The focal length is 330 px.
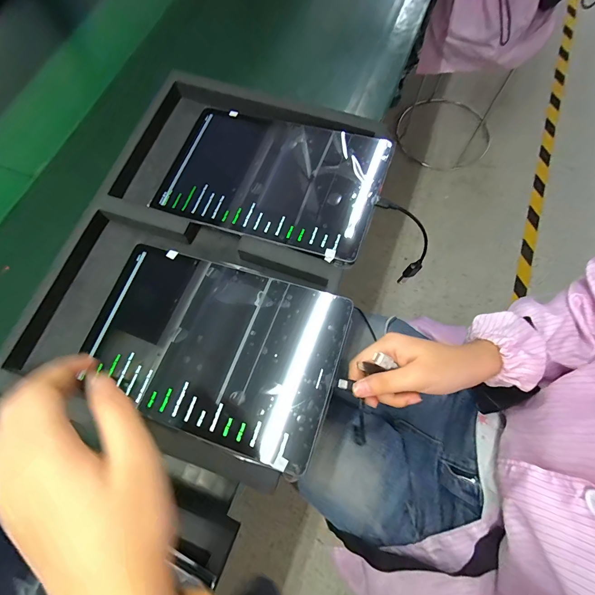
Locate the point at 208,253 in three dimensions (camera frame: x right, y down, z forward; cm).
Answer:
(-10.3, -5.1, 37.9)

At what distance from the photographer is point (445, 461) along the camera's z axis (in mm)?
413

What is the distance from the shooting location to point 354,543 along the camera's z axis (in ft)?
1.528

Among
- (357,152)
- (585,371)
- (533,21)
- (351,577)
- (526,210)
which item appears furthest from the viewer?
(526,210)

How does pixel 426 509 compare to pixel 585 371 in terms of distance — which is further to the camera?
pixel 426 509

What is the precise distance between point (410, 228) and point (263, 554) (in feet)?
3.770

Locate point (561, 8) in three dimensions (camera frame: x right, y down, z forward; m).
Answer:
(1.160, -1.269, 1.435)

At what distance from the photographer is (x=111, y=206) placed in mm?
368

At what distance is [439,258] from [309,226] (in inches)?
38.30

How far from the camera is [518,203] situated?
49.29 inches

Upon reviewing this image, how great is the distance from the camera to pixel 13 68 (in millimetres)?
996

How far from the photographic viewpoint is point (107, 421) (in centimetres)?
17.7

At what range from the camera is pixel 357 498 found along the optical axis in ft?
1.411

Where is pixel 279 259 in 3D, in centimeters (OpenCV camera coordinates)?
(-2.0, -4.1, 35.1)

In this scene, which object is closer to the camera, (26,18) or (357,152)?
(357,152)

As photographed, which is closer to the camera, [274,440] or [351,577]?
[274,440]

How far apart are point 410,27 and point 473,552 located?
730mm

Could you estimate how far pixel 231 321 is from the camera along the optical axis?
330 millimetres

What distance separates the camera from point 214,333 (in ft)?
1.076

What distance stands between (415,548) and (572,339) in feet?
0.992

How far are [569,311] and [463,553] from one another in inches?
11.49

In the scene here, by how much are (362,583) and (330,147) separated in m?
0.570

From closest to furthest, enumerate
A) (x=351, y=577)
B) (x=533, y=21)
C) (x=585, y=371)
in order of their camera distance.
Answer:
1. (x=585, y=371)
2. (x=351, y=577)
3. (x=533, y=21)
